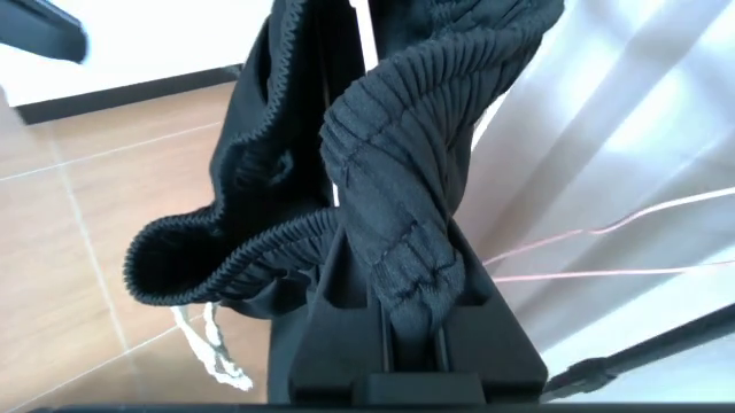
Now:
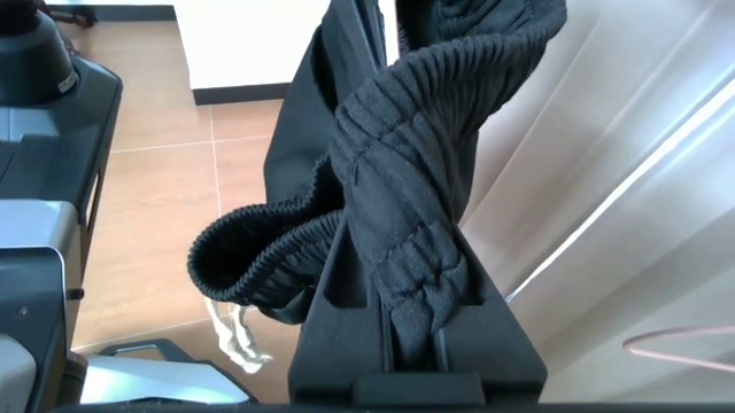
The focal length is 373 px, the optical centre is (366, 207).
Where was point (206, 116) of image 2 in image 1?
[45, 136]
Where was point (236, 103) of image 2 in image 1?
[82, 116]
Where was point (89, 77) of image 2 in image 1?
out of view
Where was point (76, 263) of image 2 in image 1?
out of view
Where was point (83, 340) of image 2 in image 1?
out of view
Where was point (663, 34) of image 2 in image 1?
out of view
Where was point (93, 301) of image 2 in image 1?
out of view
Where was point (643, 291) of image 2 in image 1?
[511, 231]
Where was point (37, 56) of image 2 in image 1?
out of view
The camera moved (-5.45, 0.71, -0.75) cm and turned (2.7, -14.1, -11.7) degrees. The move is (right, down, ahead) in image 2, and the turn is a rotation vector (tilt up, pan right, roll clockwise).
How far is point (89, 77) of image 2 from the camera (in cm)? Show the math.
In image 1: out of view, so can't triangulate
Depth by eye ≈ 44.2 cm
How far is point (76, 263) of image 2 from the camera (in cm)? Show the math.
In image 1: out of view, so can't triangulate
Depth by eye ≈ 35.2 cm
